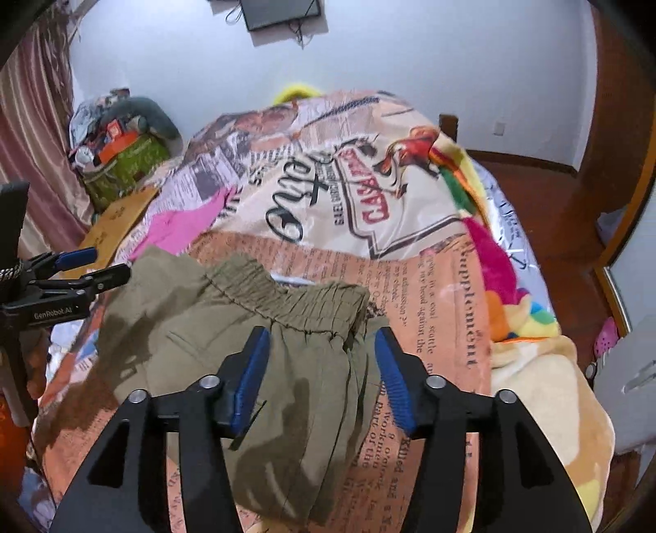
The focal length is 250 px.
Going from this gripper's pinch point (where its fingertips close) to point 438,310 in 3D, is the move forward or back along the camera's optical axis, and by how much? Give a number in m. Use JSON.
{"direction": "forward", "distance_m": 0.114}

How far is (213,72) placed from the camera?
1069 millimetres

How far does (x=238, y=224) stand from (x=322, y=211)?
12.2cm

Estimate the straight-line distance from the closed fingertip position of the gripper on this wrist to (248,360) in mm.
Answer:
50

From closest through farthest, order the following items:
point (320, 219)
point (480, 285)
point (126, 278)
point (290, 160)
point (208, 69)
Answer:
point (126, 278), point (480, 285), point (320, 219), point (290, 160), point (208, 69)

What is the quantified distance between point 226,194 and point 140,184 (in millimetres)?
782

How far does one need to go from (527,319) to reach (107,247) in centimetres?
95.2

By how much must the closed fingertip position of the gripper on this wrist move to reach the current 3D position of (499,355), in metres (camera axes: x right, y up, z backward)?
(0.156, -0.037, -0.044)

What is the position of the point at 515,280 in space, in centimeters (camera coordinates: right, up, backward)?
(22.3, -1.0, -22.8)

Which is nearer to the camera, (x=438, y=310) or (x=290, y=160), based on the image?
(x=438, y=310)

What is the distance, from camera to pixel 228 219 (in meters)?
0.353

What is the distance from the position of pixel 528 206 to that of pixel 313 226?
1421mm

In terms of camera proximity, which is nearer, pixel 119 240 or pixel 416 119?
pixel 416 119

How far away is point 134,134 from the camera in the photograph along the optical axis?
44.42 inches

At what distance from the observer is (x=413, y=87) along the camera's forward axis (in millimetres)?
1097

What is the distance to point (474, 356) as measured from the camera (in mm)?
188

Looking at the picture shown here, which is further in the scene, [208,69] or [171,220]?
[208,69]

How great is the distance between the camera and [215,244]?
13.88 inches

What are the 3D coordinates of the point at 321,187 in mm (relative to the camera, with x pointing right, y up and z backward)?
(2, 127, -368)

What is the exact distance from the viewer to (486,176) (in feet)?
1.219

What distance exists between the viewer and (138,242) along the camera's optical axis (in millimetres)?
479

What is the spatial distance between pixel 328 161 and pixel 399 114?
22.9cm

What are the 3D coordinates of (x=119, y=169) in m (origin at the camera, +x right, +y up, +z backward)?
(-1.245, 0.629, -1.101)

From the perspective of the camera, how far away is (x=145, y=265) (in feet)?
0.909

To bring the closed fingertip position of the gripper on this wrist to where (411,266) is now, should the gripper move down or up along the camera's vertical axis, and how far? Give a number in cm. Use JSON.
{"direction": "up", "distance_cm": 4.3}

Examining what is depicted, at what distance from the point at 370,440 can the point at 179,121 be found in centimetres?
191.3

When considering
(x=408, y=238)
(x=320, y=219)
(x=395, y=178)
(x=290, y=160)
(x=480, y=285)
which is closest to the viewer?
(x=480, y=285)
